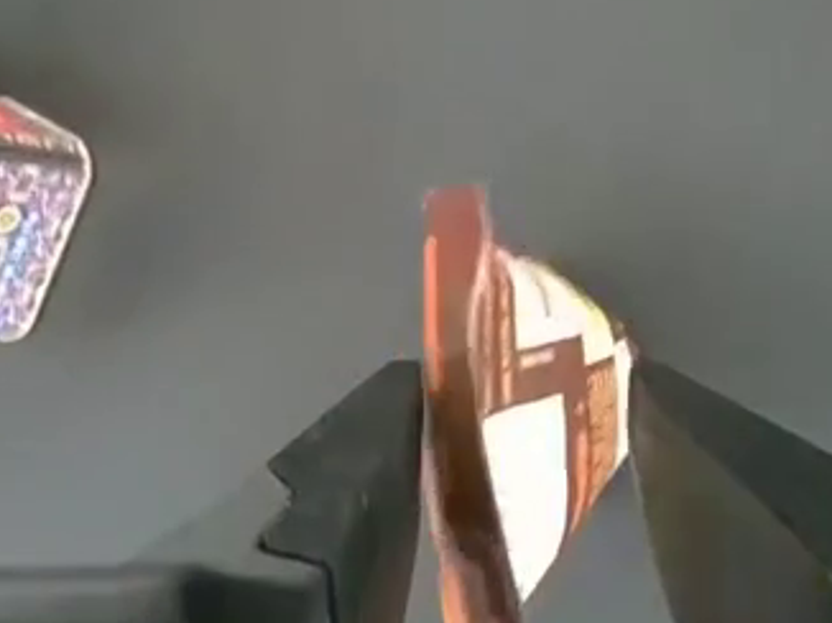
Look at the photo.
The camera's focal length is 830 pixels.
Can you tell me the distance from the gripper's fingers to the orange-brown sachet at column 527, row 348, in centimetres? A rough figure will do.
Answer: The gap from the gripper tips to the orange-brown sachet at column 527, row 348 is around 2 cm.
